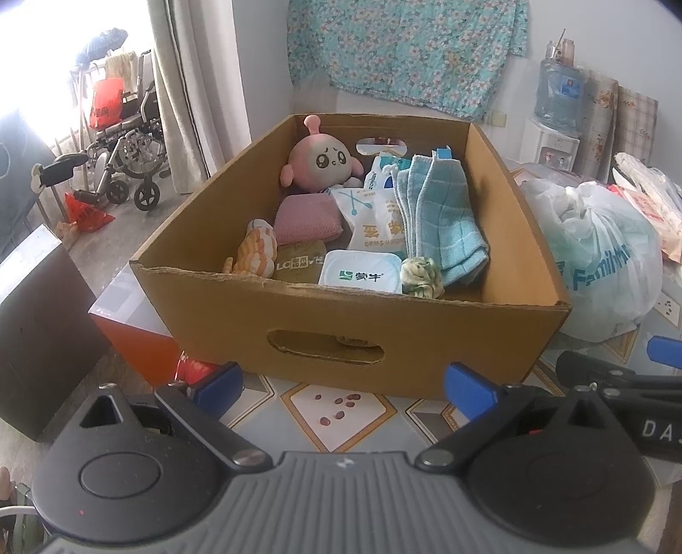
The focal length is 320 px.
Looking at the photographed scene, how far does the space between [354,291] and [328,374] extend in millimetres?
91

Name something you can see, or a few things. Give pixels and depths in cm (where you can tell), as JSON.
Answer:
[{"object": "turquoise floral cloth", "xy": [405, 47], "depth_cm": 135.9}, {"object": "box", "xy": [350, 324], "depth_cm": 18.5}, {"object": "long beige curtain", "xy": [188, 94], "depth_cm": 117.9}, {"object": "plush", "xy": [322, 160], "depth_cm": 42.3}, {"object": "white water dispenser", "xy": [552, 145]}]

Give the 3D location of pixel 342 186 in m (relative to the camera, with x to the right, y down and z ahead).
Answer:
(-0.006, -0.152, 0.445)

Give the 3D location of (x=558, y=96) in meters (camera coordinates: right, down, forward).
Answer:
(1.087, -1.002, 1.149)

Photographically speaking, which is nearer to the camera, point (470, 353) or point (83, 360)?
point (470, 353)

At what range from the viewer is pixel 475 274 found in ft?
1.004

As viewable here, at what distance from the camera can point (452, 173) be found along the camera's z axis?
319 millimetres

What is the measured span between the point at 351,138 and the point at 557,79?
1492 millimetres

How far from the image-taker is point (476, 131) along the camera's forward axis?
379mm

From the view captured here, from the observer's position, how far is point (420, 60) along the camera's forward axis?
1.396 metres

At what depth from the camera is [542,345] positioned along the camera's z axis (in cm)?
16.9

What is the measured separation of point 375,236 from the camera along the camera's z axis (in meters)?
0.329

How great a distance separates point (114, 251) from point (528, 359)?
1.678 m

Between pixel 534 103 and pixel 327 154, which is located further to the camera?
pixel 534 103

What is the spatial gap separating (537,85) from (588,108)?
325 millimetres

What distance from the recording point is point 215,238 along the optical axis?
11.19 inches

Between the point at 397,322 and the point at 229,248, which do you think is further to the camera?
the point at 229,248

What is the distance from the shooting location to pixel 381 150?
466 mm
